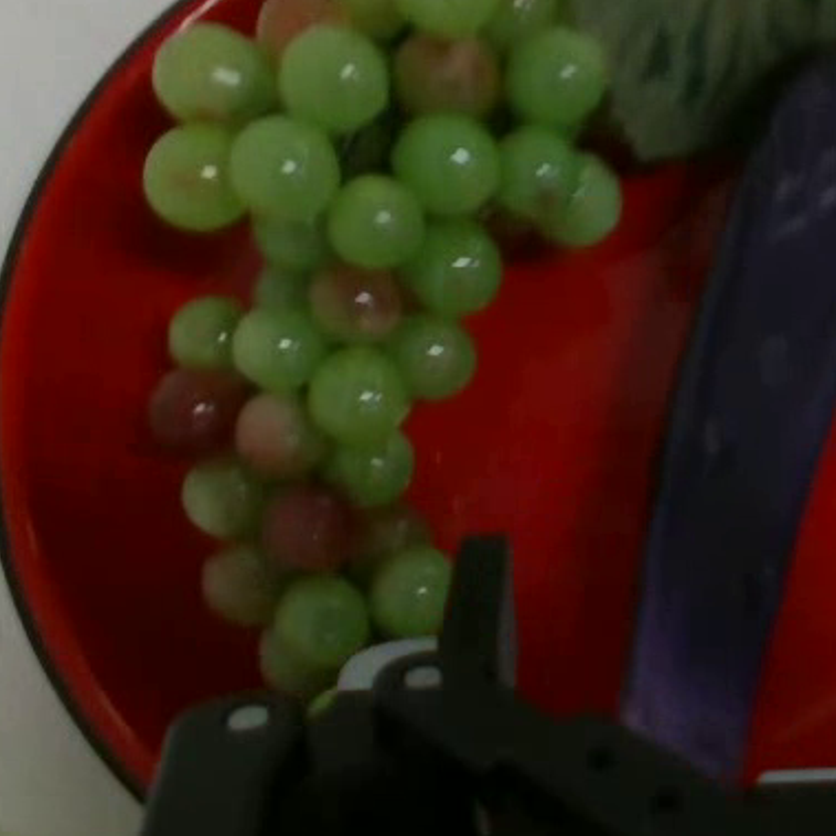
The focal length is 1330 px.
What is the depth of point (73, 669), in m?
0.244
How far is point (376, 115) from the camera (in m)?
0.259
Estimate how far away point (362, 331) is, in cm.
25.6
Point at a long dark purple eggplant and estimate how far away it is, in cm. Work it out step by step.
Location: (784, 309)
Edge pixels: (677, 388), (828, 430)
Size in the image = sqrt((828 - 677)**2 + (430 - 388)**2) = 157 px
Actual size ~ 3.2 cm
Distance from the camera = focal length * actual size / size in the image = 1330 * 3.2 / 157 = 27.1 cm
